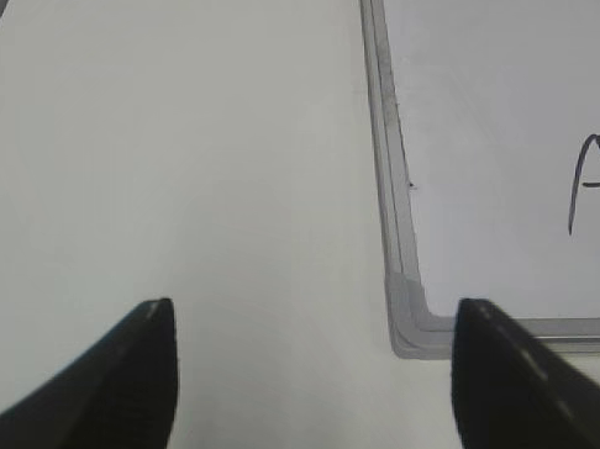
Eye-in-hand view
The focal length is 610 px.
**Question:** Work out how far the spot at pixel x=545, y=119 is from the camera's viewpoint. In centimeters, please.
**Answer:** Looks like 44.4cm.

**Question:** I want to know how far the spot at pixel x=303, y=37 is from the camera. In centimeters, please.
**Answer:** Maybe 51.3cm.

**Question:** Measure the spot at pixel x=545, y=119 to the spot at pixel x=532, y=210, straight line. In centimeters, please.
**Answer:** The distance is about 8.5cm.

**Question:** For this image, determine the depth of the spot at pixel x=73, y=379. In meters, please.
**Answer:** Maybe 0.088m.

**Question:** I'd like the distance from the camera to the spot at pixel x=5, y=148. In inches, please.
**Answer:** Looks like 18.0in.

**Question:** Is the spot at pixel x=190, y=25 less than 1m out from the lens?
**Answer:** Yes

